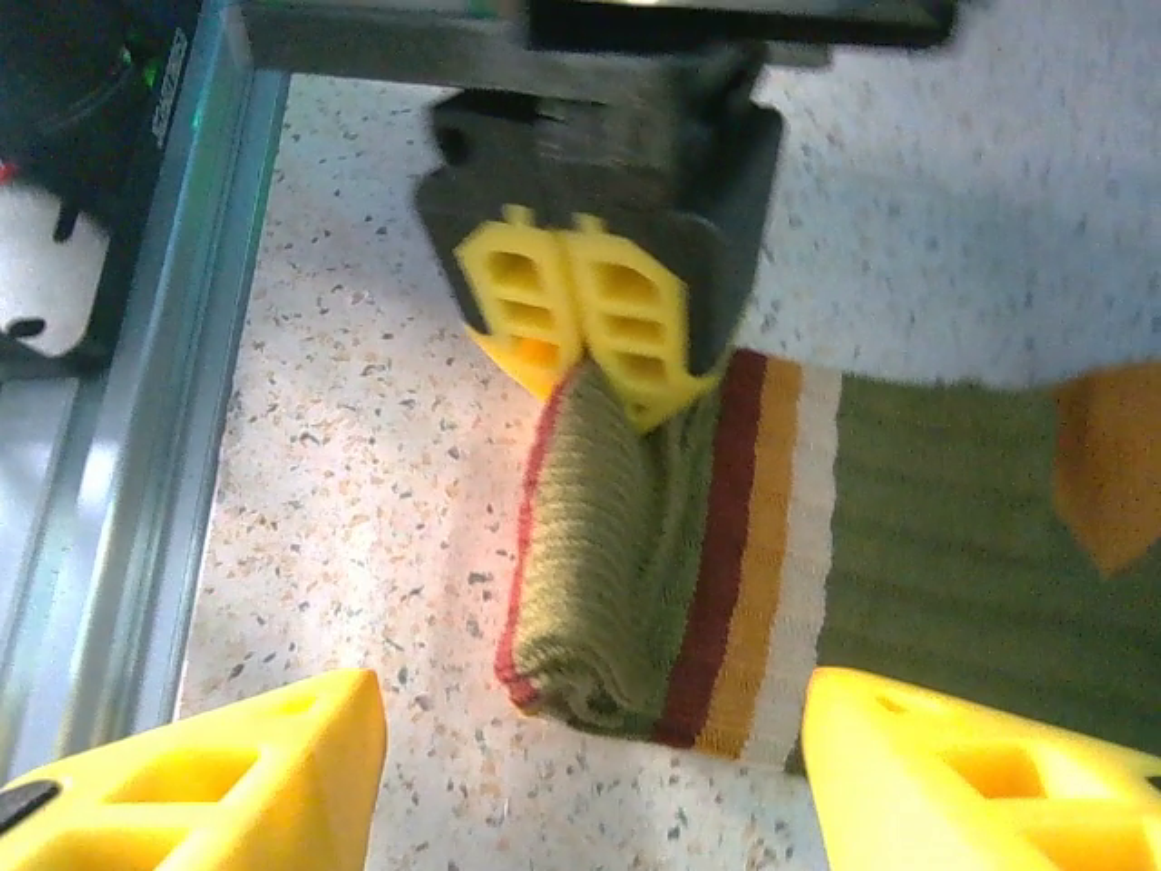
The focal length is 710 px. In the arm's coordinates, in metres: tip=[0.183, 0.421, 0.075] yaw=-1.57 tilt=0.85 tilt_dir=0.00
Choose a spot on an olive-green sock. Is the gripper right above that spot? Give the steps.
Olive-green sock: at (692, 545)
Spot straight below the gripper: (593, 715)
Gap right in the picture ≈ 0.023 m
Gap up in the picture ≈ 0.035 m
Picture right, in the arm's axes = (cos(yaw), sin(yaw)) = (cos(-1.57), sin(-1.57)) = (0.001, -1.000)
Picture up, in the arm's axes = (-sin(yaw), cos(yaw)) = (1.000, 0.001)
Move = gap right × picture right + gap up × picture up = 0.023 × (0.001, -1.000) + 0.035 × (1.000, 0.001) = (0.035, -0.023) m
Target = tip + move = (0.183, 0.421) + (0.035, -0.023) = (0.218, 0.398) m
Length of the move = √(0.035² + (-0.023)²) = 0.042 m
Lined up (within 0.02 m)? 0.042 ≥ 0.02, so no
